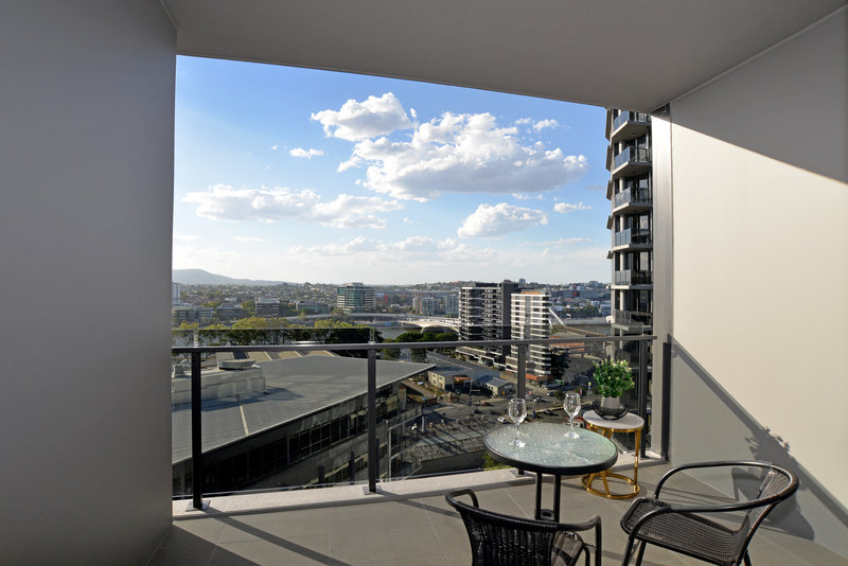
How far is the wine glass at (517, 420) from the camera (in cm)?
209.7
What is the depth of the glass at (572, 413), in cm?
222.5
